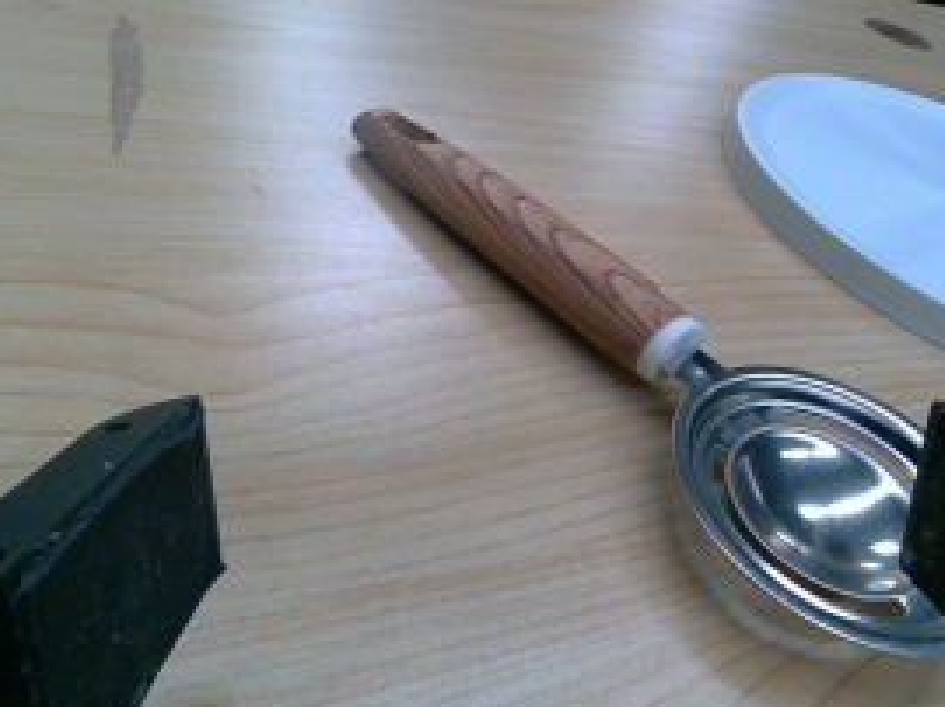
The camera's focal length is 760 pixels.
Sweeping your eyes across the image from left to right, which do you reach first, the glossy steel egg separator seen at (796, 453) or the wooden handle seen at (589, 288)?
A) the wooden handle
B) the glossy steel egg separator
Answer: A
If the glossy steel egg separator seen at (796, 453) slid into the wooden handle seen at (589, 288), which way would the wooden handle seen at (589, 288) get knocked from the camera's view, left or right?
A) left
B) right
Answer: A
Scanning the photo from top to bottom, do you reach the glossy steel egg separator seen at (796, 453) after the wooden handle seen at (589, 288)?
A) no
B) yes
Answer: B
